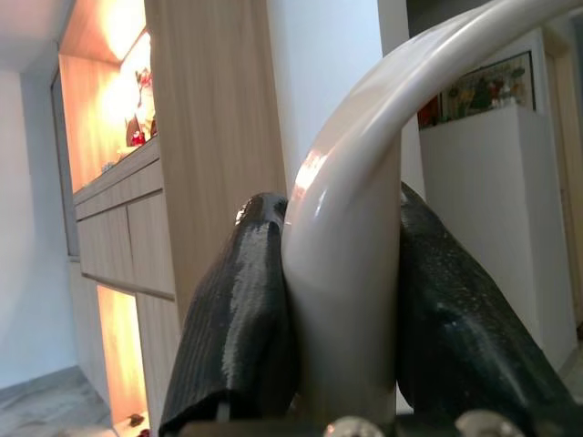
- Distance of the spot at (373, 343) from the lens (cm)?
- Its depth is about 6.4cm.
- Say how much deeper the spot at (148, 27) sits than the spot at (291, 216). [cm]
- 93.7cm, approximately.
- Length of the straight line joining the spot at (373, 343) and the spot at (301, 292) (cm)?
- Roughly 1.6cm.
- Measure the straight-line distance from the spot at (382, 301) to the spot at (332, 323). [cm]
- About 0.9cm.
- Please report the distance between the lens and the spot at (382, 301). [cm]
- Close to 6.2cm.
